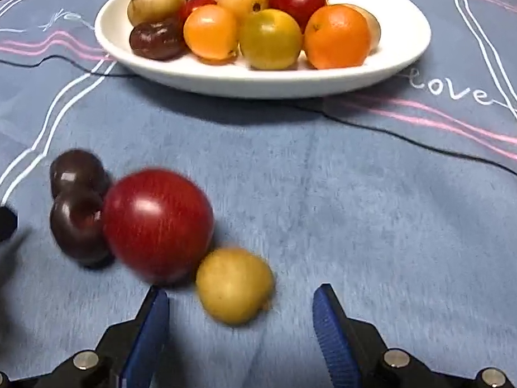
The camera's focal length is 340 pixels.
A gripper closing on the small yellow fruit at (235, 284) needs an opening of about 27 millimeters.
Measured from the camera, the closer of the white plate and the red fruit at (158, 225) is the red fruit.
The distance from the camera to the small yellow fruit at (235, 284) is 109 millimeters.
